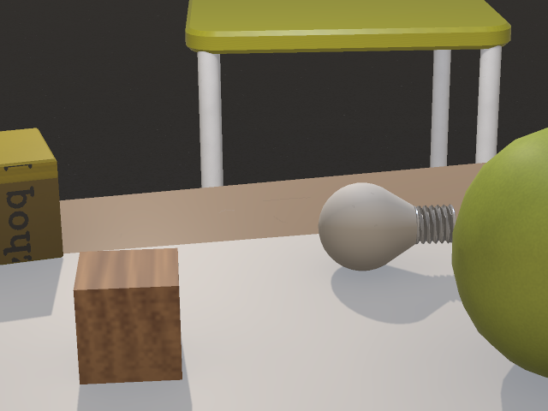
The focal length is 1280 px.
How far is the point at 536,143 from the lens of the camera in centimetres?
35.4

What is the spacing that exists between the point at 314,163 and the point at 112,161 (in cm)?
42.5

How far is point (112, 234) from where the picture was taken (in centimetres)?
48.9

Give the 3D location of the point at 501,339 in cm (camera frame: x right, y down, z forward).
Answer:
(6.3, 3.7, 35.3)

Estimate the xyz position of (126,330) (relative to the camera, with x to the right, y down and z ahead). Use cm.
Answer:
(-4.2, 3.6, 36.6)

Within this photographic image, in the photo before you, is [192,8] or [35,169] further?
[192,8]

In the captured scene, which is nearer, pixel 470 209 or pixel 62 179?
pixel 470 209

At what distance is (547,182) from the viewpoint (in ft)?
1.11

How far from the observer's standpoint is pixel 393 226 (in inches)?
17.16

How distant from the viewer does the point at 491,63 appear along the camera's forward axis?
1.71 m

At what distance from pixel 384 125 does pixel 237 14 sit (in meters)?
1.18

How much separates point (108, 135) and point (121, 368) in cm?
252.5

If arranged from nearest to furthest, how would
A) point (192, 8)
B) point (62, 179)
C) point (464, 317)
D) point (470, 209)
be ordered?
1. point (470, 209)
2. point (464, 317)
3. point (192, 8)
4. point (62, 179)

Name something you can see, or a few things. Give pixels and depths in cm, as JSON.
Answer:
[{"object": "block", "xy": [128, 316], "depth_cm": 36.5}]

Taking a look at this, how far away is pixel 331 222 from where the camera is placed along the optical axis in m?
0.44

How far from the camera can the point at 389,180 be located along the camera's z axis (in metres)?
0.55

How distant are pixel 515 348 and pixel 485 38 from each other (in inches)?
54.33

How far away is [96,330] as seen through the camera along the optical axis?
365mm
